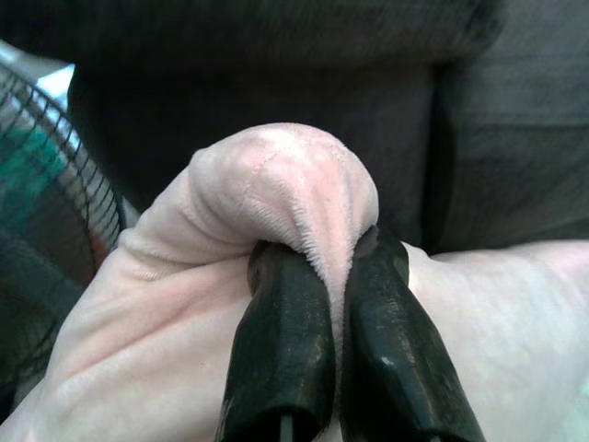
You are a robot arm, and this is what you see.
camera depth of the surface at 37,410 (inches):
4.4
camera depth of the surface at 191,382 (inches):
4.0
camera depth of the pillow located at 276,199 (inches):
2.9
